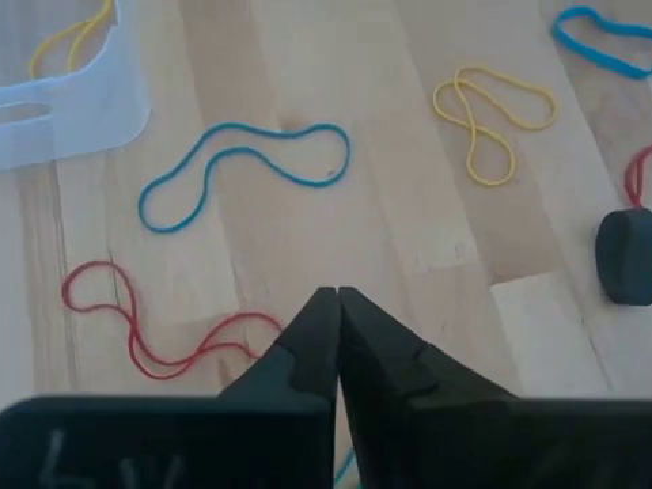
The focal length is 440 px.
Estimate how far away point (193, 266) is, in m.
0.25
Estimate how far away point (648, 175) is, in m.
0.27
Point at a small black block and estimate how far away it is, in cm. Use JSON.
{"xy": [628, 249], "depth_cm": 23.3}
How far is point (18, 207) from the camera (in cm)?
26.1
